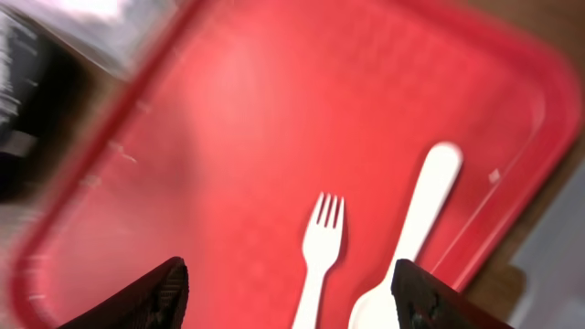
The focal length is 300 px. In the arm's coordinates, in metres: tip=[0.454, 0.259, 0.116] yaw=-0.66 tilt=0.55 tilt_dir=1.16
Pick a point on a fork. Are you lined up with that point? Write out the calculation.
Fork: pixel (322, 242)
Where the gripper would land: (315, 230)
Offset right in the picture ~ 0.005 m
Offset up in the picture ~ -0.009 m
Picture right, in the arm's axes = (cos(yaw), sin(yaw)) = (cos(-0.66), sin(-0.66)) = (0.790, -0.613)
Picture up, in the arm's axes = (-sin(yaw), cos(yaw)) = (0.613, 0.790)
Move = offset right * picture right + offset up * picture up = 0.005 * (0.790, -0.613) + (-0.009) * (0.613, 0.790) = (-0.002, -0.010) m
Target = tip + move = (0.454, 0.259) + (-0.002, -0.010) = (0.452, 0.249) m
Distance to move = sqrt((-0.002)**2 + (-0.010)**2) = 0.010 m
Lined up (within 0.02 m)? 0.010 < 0.02, so yes
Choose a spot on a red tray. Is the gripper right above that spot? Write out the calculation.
Red tray: pixel (295, 99)
Where the gripper would land: (315, 230)
Offset right in the picture ~ -0.016 m
Offset up in the picture ~ 0.099 m
Picture right, in the arm's axes = (cos(yaw), sin(yaw)) = (cos(-0.66), sin(-0.66)) = (0.790, -0.613)
Picture up, in the arm's axes = (-sin(yaw), cos(yaw)) = (0.613, 0.790)
Move = offset right * picture right + offset up * picture up = -0.016 * (0.790, -0.613) + 0.099 * (0.613, 0.790) = (0.048, 0.088) m
Target = tip + move = (0.454, 0.259) + (0.048, 0.088) = (0.502, 0.347) m
Distance to move = sqrt(0.048**2 + 0.088**2) = 0.100 m
Lined up (within 0.02 m)? 0.100 >= 0.02, so no
